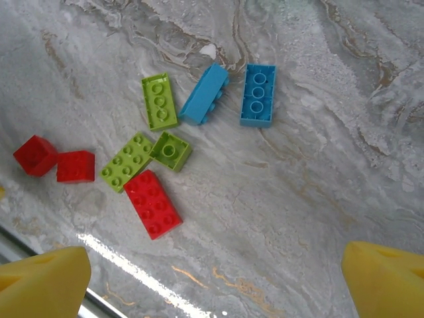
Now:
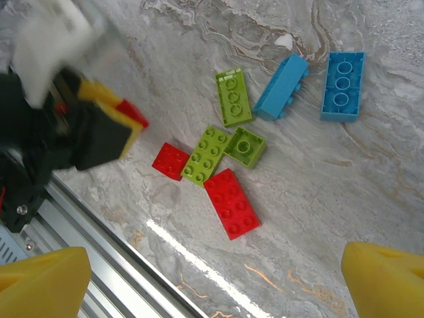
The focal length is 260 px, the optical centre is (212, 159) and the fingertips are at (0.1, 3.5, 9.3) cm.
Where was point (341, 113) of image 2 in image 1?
[257, 119]
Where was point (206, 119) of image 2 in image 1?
[132, 123]
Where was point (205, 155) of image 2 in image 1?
[130, 159]
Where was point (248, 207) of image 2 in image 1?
[168, 207]
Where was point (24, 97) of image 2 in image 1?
out of view
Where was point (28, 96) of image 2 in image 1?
out of view
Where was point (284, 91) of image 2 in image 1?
[207, 97]
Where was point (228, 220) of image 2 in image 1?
[148, 220]
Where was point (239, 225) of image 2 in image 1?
[160, 224]
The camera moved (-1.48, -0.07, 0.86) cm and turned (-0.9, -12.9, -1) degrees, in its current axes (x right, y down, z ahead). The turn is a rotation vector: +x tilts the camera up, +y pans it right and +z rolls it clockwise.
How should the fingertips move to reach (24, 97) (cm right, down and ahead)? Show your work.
Same point in image 1: out of view, so can't triangulate
Estimated depth ≈ 17.5 cm
Right of the camera ≈ -12.9 cm
Down from the camera ≈ -4.3 cm
Offset = (right, down, depth) - fingertips = (-12.9, -4.3, 17.5) - (0.1, 3.5, 9.3) = (-13.0, -7.8, 8.2) cm
Is that point where the fingertips would close? no
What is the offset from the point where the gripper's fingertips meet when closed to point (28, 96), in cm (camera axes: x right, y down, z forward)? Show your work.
Same point in image 1: out of view, so can't triangulate
Estimated depth ≈ 17.4 cm
Right of the camera ≈ -12.6 cm
Down from the camera ≈ -4.3 cm
Offset = (right, down, depth) - fingertips = (-12.6, -4.3, 17.4) - (0.1, 3.5, 9.3) = (-12.7, -7.8, 8.1) cm
Is that point where the fingertips would close? no
